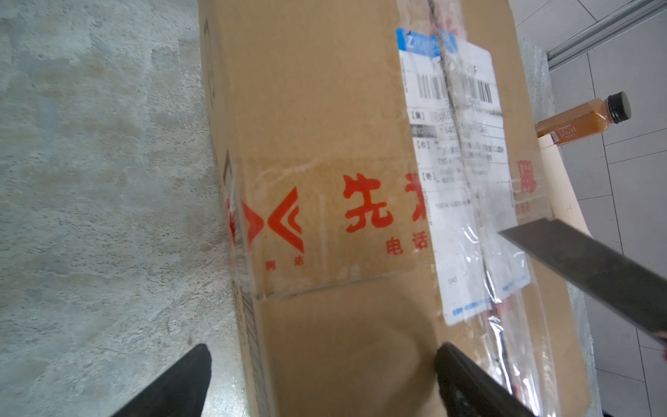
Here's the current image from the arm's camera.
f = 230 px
> If I tell the robot to shift its gripper rightward in the camera frame, will that help it reach the label at (438, 146)?
Yes.
> If you crop this photo from the bottom edge upward, is the label at (438, 146) the last of the two to be cut away, compared with the black printed barcode at (429, 83)?
No.
> A graduated filter darkens the photo progressively toward its top edge. Which of the black printed barcode at (429, 83) or the label at (438, 146) gets darkened more?
The black printed barcode.
> If this picture were projected onto a translucent screen, which side would the label at (438, 146) be on for someone watching from behind it: left or right?
Left.
